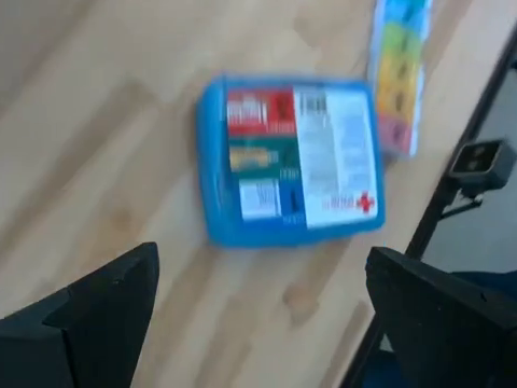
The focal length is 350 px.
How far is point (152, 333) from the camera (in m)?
0.296
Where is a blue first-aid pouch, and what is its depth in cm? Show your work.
Position in the image: (292, 160)
Edge pixels: (286, 78), (294, 245)
Size in pixels = √((294 − 286)² + (245 − 78)²) = 167 px
True size ≈ 14.5 cm
Distance = focal length × true size / size in pixels = 350 × 14.5 / 167 = 30.4 cm
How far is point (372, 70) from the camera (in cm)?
37.6
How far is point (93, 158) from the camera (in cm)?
28.5
